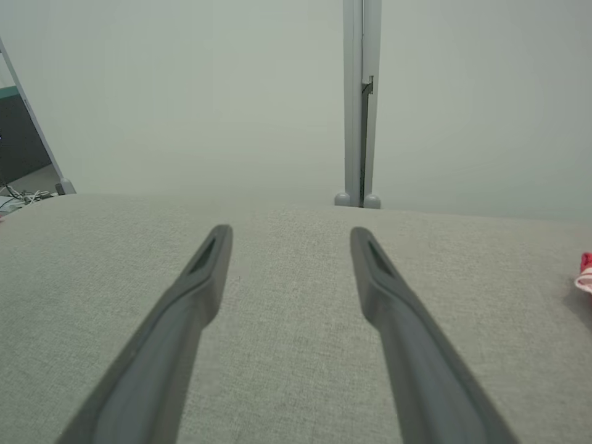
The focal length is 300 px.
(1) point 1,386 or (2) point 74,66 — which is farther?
(2) point 74,66

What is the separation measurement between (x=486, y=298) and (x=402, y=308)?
0.761ft

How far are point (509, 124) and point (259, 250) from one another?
1.707ft

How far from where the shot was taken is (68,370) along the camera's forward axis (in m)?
0.232

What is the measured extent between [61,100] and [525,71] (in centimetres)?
114.2

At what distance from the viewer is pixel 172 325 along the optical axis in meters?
0.071

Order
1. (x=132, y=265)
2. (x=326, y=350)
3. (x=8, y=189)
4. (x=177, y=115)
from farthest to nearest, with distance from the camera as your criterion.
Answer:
(x=8, y=189) > (x=177, y=115) > (x=132, y=265) > (x=326, y=350)

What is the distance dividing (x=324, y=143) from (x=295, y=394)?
0.563 m

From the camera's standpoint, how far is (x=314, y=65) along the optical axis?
0.600 m

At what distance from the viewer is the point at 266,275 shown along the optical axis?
302mm

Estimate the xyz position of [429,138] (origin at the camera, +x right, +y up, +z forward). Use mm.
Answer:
(267, 168, 600)

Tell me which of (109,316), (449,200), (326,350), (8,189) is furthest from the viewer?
(8,189)

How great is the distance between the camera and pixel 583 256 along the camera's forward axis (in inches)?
9.87

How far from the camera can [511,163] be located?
0.573 m

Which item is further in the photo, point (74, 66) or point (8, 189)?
point (8, 189)

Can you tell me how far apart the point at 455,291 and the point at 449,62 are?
1.477ft

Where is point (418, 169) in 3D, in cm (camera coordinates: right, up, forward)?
(26.1, 11.2, 64.1)

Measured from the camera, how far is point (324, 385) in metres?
0.204

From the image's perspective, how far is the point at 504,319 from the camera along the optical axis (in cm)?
23.6

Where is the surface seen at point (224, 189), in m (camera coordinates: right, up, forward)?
(-0.197, 0.092, 0.836)

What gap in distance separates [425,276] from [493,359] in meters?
0.090

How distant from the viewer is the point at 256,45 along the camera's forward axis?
61.6cm

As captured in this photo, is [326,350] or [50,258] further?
[50,258]
